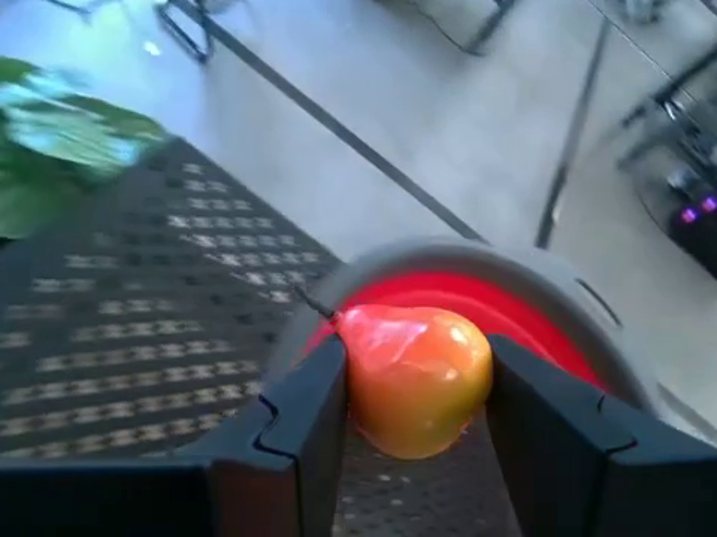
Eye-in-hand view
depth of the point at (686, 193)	319.7cm
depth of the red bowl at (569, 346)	23.7cm
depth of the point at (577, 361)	23.7cm
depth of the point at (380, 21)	243.4cm
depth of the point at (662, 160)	337.8cm
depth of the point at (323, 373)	8.3cm
